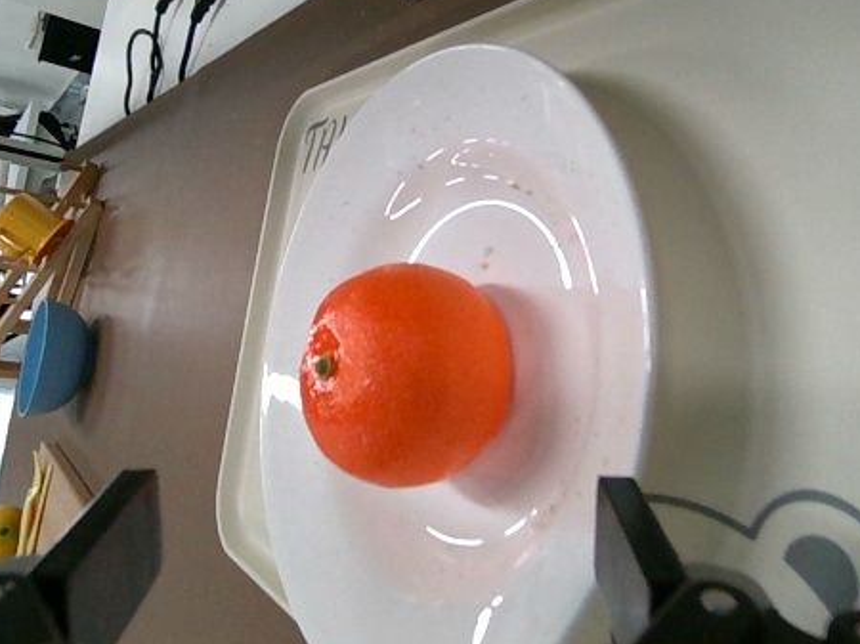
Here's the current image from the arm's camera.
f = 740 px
Q1. how far to strafe and how far to raise or lower to aim at the plate located at (476, 171)
Give it in centimeters. A rough figure will do. Spell it out.
A1. right three centimetres, then up six centimetres

Q2. Along the gripper's forward direction, how far do the fingertips have left to the orange located at (409, 354)? Give it in centimeters. A rough figure will do. Spell it out.
A2. six centimetres

Q3. What is the Euclidean distance from the gripper fingertips to the tray located at (795, 65)? Give it in centimeters. A rough figure will do. Spell it out.
A3. fifteen centimetres

